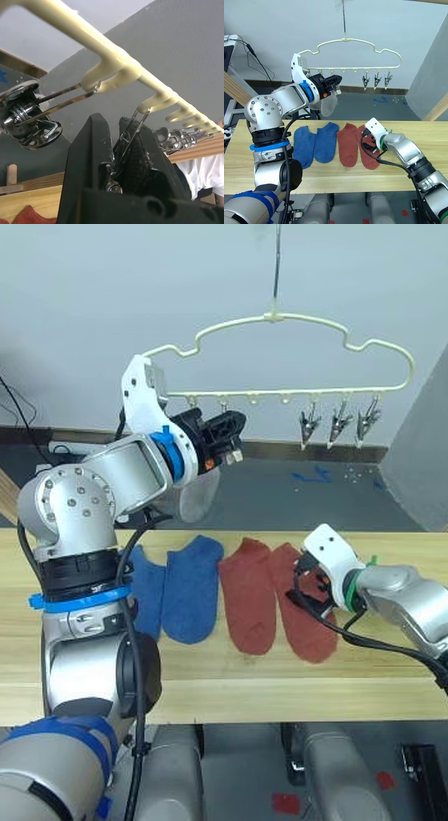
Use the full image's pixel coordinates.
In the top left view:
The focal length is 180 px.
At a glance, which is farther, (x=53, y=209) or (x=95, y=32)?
(x=53, y=209)

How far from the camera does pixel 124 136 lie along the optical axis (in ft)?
0.271

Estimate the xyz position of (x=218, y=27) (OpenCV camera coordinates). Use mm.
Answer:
(339, -270, 608)

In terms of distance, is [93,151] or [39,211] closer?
[93,151]

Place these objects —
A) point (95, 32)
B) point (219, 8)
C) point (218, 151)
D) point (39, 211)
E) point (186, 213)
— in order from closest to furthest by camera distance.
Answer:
point (186, 213), point (95, 32), point (39, 211), point (218, 151), point (219, 8)

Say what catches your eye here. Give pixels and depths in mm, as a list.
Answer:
- metal clip (128, 140): 80 mm

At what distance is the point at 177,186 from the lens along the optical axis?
0.204ft

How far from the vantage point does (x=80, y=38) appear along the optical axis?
0.220ft

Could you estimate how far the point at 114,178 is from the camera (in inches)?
3.10

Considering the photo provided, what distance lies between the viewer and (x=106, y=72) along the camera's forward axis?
0.257 ft

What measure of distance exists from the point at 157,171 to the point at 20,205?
273mm

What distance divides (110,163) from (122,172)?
0.049 feet

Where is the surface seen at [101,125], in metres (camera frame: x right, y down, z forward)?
(-0.005, 0.006, 0.081)

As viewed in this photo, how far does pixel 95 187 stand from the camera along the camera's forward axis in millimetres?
61

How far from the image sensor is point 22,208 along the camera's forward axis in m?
0.259

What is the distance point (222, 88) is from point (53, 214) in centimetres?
61.2

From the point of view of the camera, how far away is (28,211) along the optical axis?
0.847 ft

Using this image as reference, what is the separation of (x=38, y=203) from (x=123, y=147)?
0.268 metres
